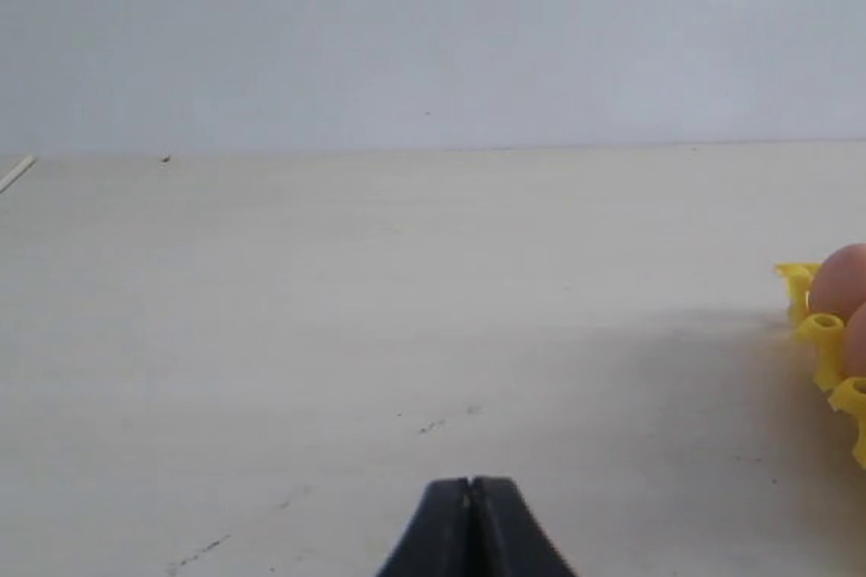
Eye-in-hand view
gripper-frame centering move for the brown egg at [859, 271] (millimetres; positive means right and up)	[+189, -28]
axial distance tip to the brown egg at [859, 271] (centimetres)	25.0
